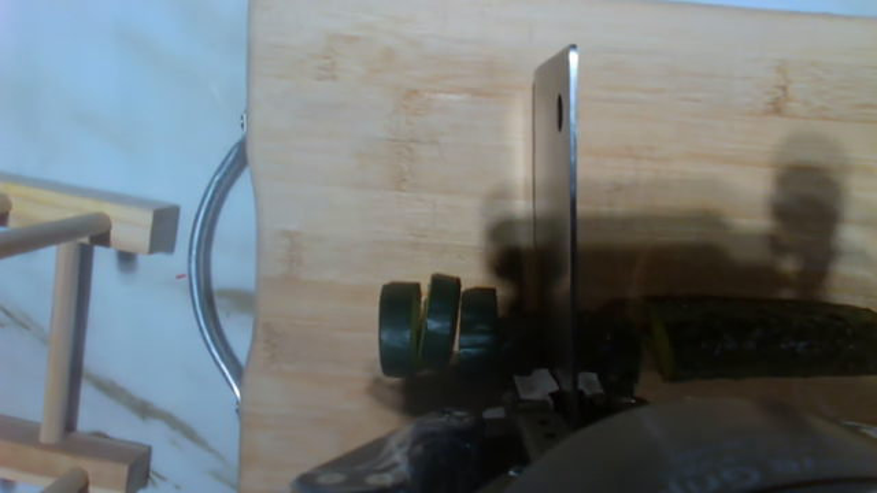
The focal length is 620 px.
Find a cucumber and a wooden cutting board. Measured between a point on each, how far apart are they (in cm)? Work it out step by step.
Cucumber: pixel (400, 293), depth ≈ 23.4 cm
Wooden cutting board: pixel (729, 93), depth ≈ 23.8 cm
Difference across the image ≈ 14.7 cm
Depth difference = 23.8 - 23.4 = 0.4 cm
Total distance = √(difference across the image² + depth difference²) = √(14.7² + 0.4²) = 14.7 cm
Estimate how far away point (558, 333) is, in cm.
17.1
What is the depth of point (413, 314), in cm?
22.9
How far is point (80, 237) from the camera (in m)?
0.236
